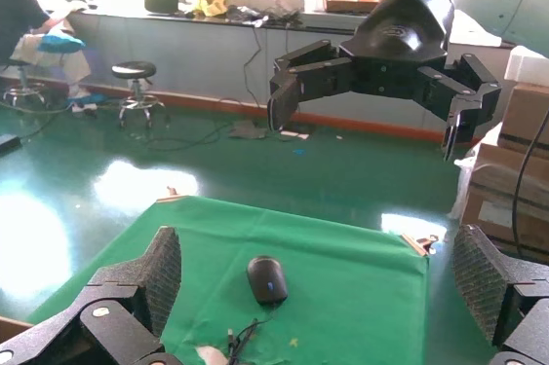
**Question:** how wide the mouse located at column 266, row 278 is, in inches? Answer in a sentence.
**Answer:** The estimated width of the mouse located at column 266, row 278 is 2.4 in.

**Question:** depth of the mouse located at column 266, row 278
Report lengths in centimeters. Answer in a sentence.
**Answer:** Measured from the camera, the mouse located at column 266, row 278 is 69.4 cm away.

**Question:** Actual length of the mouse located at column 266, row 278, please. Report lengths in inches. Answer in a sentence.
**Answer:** Taking its longest dimension, the mouse located at column 266, row 278 measures about 3.5 in.

